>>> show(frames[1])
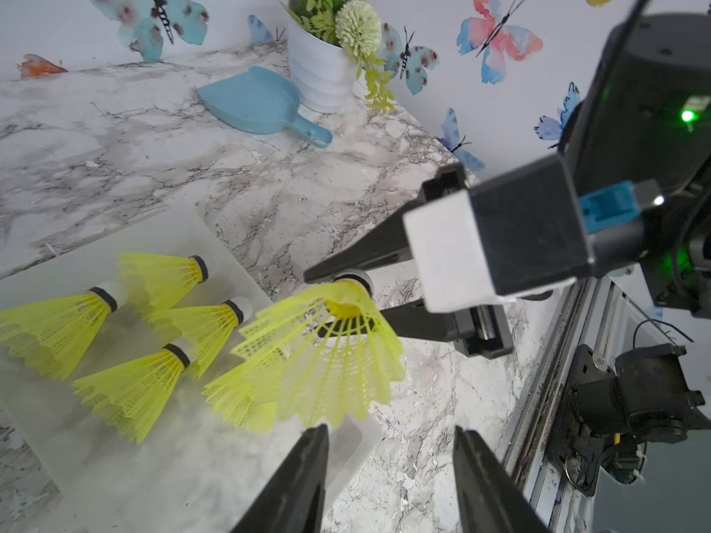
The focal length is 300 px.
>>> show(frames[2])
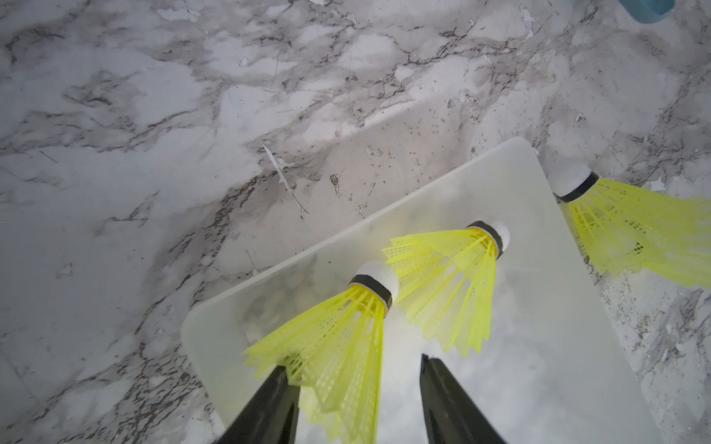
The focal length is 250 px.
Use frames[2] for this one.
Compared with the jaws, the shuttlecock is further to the right in the image.
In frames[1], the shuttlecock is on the left.
